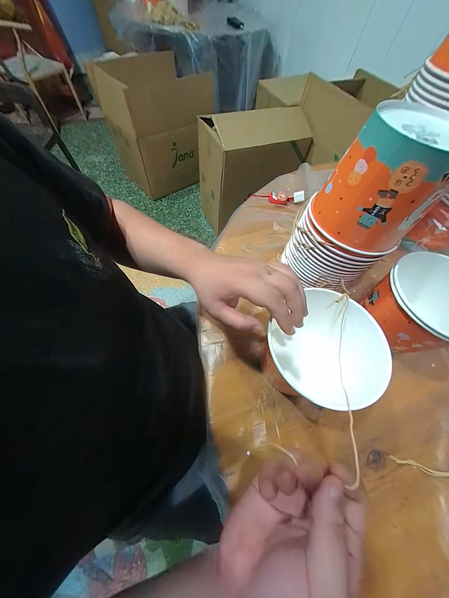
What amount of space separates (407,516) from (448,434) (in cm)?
15.0

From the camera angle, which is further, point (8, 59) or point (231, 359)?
point (8, 59)

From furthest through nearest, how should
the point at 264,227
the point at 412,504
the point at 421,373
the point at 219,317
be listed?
the point at 264,227 → the point at 421,373 → the point at 412,504 → the point at 219,317

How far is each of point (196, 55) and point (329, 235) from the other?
1.970 meters

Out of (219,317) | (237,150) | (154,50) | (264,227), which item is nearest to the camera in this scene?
(219,317)

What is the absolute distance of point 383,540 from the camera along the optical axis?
27.1 cm

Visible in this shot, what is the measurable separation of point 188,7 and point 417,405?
8.211 feet

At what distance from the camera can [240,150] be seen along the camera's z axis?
3.485 feet

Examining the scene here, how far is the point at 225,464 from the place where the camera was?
0.301m

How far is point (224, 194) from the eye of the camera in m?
1.468

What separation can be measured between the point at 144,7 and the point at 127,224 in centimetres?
219.8

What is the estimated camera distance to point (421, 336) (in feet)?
0.989

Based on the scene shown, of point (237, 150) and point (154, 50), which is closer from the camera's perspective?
point (237, 150)

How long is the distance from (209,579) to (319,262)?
0.407 m

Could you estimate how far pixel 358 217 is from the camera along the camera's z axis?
0.274 metres

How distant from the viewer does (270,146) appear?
3.515ft

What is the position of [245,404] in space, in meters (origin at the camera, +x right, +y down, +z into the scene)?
(0.036, 0.183, 0.338)

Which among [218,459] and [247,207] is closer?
[218,459]

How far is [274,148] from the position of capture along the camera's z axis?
1.075m

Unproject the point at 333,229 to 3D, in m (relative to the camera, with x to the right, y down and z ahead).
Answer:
(0.171, -0.109, 0.305)

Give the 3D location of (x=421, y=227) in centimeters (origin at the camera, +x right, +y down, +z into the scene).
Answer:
(48.8, -17.7, 48.5)

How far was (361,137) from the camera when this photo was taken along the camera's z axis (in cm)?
24.5

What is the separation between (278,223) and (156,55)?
172.7 centimetres
